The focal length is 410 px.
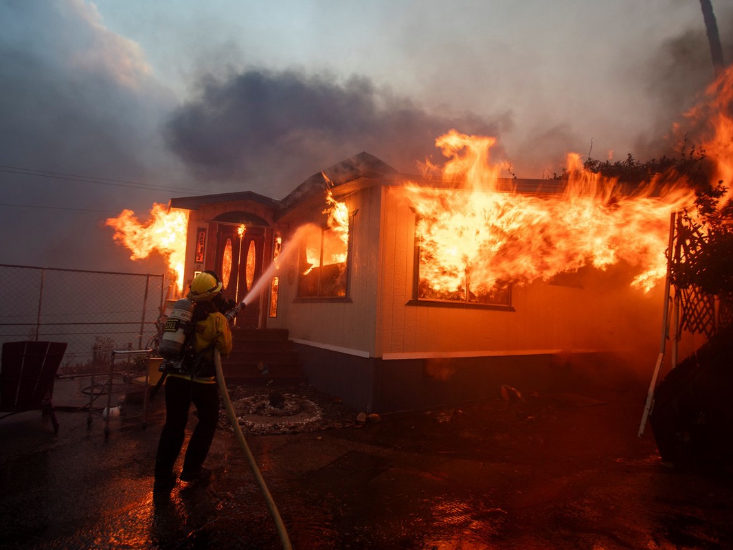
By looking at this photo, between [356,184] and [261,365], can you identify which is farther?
[261,365]

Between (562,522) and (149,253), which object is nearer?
(562,522)

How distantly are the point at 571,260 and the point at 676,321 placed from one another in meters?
3.09

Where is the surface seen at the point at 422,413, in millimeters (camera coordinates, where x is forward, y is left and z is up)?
(7172, -979, -2403)

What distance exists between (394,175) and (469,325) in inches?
129

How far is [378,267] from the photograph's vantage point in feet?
23.3

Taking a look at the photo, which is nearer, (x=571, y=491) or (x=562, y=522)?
(x=562, y=522)

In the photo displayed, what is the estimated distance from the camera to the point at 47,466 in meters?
4.58

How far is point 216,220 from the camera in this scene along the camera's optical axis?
11.2 metres

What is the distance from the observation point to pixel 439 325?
7.62 meters

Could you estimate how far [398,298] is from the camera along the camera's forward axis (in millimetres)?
7205

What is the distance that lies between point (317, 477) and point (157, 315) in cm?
1062

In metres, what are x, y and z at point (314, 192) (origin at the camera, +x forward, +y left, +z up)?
(9.07, 1.13, 1.80)

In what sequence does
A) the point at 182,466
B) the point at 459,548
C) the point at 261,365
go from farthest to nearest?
the point at 261,365 → the point at 182,466 → the point at 459,548

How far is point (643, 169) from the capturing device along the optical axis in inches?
767

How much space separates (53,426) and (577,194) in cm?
874

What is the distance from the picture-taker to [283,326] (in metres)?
10.9

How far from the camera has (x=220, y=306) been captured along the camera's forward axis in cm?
469

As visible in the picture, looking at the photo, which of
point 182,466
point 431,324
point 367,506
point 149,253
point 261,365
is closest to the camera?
point 367,506

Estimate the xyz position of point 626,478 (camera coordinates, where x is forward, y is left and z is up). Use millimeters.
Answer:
(4368, -2772, -2168)

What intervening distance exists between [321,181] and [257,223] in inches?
149

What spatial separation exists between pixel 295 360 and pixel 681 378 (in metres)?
7.25

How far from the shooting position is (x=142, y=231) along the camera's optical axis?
11.9 meters
